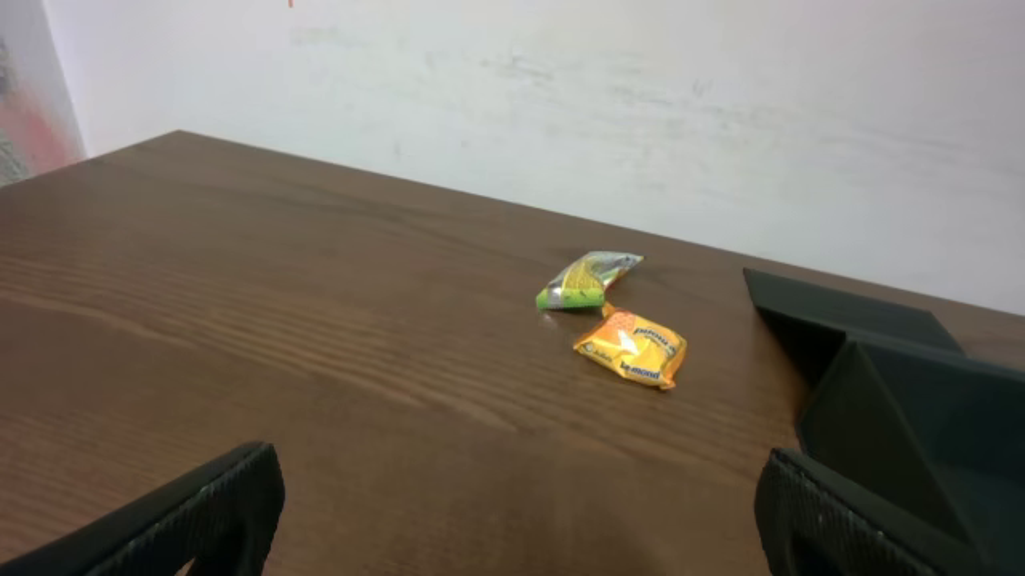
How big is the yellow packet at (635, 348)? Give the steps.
True size: about 6.8 cm
Edge pixels: (593, 330), (678, 367)
Size in pixels = sqrt((678 - 593)^2 + (367 - 330)^2) = 93 px
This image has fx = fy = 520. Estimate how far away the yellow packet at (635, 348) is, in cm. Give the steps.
Depth = focal length * true size / size in pixels = 520 * 6.8 / 93 = 38.0 cm
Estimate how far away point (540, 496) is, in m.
0.289
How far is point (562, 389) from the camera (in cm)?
36.5
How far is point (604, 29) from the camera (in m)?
0.554
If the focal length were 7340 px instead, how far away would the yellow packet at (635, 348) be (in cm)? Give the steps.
Depth = focal length * true size / size in pixels = 7340 * 6.8 / 93 = 536.7 cm
